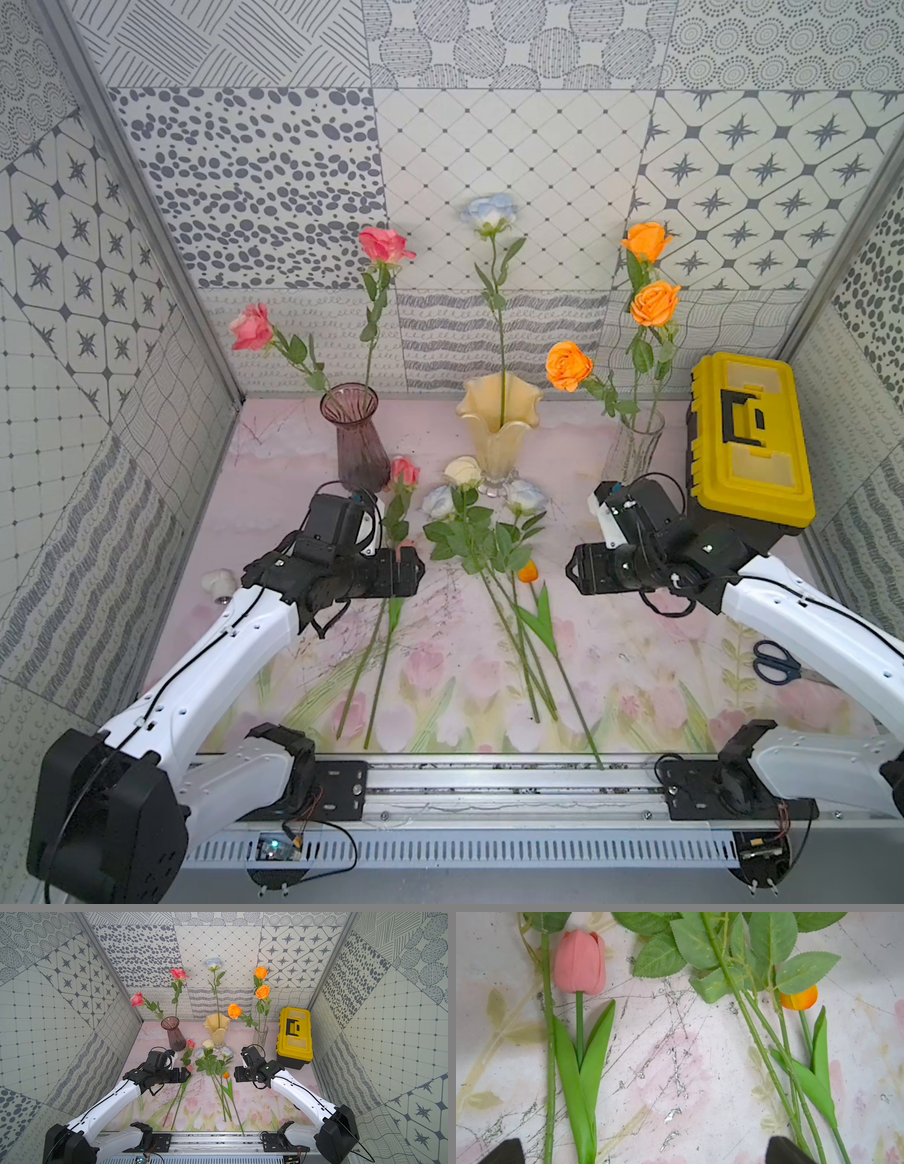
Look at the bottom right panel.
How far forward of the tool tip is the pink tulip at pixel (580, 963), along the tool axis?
Around 4.1 in.
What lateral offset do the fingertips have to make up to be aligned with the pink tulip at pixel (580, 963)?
1.7 in left.
